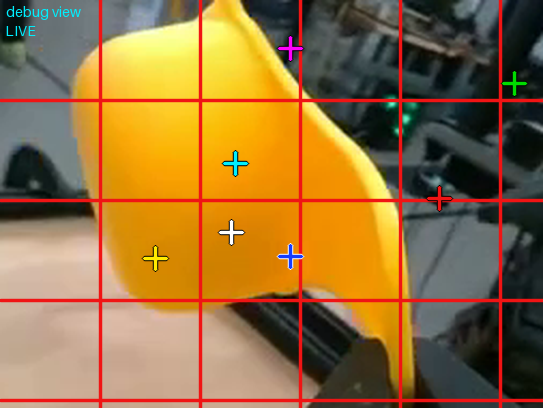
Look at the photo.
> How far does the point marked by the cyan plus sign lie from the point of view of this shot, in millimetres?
137
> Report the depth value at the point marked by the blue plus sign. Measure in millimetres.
142
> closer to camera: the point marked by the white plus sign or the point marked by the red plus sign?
point marked by the white plus sign
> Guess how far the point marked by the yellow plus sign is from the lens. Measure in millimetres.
147
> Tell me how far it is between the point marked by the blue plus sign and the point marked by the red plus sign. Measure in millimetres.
903
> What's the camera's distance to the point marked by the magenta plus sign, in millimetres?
4840
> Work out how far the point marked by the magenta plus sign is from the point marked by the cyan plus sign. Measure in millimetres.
4820
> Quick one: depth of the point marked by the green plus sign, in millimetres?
949
